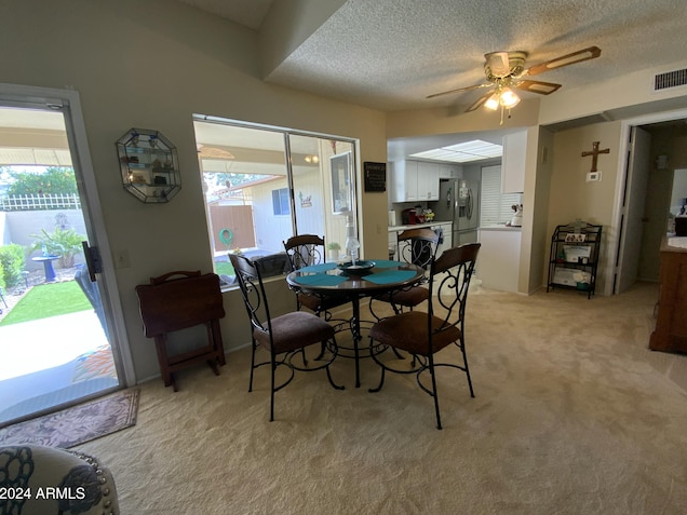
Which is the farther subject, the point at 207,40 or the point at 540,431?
the point at 207,40

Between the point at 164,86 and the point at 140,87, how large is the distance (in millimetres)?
159

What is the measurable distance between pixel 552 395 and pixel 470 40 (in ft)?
8.26

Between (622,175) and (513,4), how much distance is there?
9.59 ft

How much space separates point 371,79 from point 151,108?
1850mm

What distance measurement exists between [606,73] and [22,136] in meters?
4.78

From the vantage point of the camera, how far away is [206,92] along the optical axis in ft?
7.91

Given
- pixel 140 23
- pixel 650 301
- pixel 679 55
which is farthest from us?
pixel 650 301

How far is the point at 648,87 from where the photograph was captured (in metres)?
2.83

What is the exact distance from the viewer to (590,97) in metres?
3.18

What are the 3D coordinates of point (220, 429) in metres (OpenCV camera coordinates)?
(-0.73, 1.03, 1.79)

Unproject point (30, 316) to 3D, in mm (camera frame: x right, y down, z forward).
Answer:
(-2153, 409, 2056)

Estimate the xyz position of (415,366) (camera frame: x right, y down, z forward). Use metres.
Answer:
(0.57, 0.86, 2.35)

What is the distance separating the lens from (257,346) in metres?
2.76

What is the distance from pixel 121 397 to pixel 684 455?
333 cm

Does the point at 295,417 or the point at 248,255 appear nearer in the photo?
the point at 295,417

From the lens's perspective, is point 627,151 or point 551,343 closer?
point 551,343

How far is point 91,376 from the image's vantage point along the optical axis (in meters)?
2.29

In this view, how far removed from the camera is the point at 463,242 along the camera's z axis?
6895 mm

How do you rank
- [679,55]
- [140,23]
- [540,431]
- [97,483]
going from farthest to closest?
[679,55]
[140,23]
[540,431]
[97,483]

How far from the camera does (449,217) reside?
656cm

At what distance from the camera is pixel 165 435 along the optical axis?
1761 millimetres

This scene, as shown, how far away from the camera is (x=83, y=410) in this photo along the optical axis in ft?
6.58
